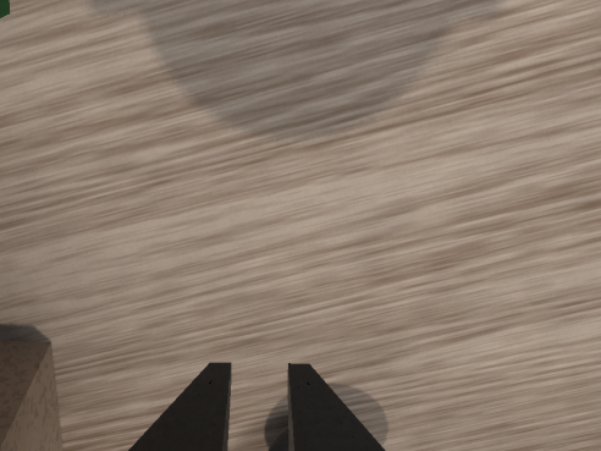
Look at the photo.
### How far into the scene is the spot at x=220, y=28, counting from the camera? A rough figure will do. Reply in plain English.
It's 229 millimetres away.

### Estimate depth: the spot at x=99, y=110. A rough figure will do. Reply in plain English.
That's 240 millimetres.

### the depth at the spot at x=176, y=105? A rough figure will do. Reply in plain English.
That's 241 millimetres.

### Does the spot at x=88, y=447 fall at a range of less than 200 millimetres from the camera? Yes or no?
no

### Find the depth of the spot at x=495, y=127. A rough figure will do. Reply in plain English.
It's about 251 millimetres away.

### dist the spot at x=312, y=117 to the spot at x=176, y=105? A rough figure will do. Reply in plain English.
Straight line: 51 millimetres.

